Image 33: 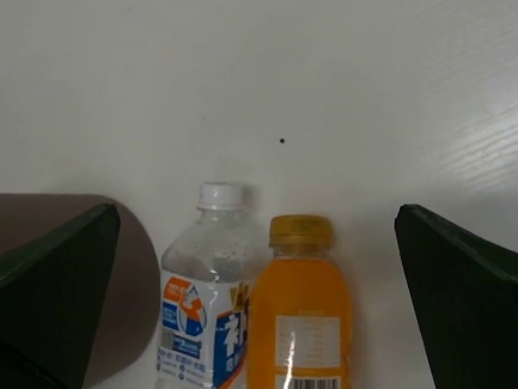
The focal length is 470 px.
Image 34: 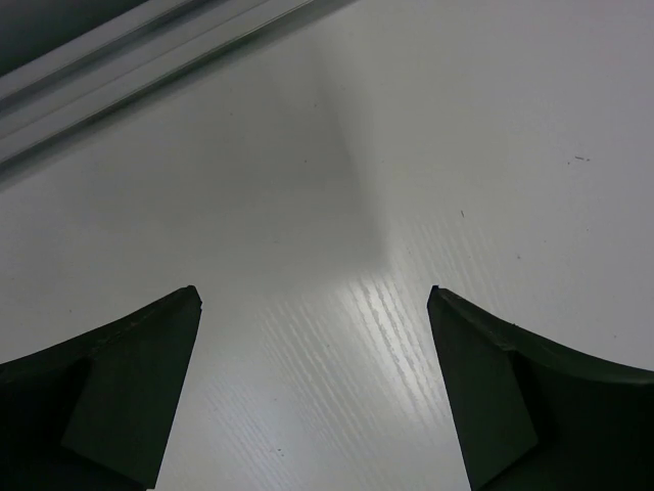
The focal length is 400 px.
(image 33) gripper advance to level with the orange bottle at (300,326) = 0.014 meters
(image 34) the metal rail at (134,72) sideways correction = 0.090 meters to the left
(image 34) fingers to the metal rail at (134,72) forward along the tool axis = 0.112 meters
